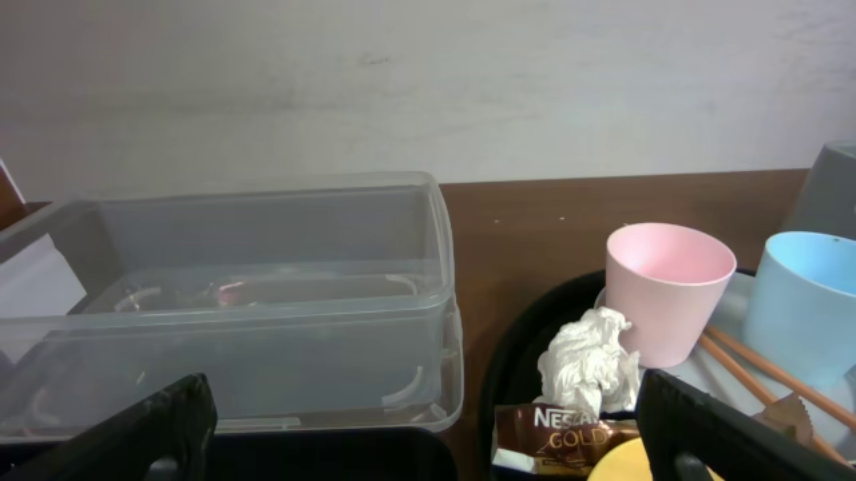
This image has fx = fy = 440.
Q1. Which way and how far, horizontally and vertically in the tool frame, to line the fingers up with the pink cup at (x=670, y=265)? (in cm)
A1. right: 18.0 centimetres, then down: 8.5 centimetres

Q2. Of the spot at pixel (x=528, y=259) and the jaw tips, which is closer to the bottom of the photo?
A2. the jaw tips

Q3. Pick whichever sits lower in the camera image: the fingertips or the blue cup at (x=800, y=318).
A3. the fingertips

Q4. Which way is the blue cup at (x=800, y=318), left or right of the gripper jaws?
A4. right

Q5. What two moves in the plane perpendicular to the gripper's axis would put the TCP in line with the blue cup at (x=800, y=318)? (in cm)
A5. right: 23.5 centimetres, then down: 9.1 centimetres

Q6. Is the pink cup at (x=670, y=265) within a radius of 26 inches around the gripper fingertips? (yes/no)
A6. yes

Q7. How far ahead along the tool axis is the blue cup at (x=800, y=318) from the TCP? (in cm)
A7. 15.2 centimetres

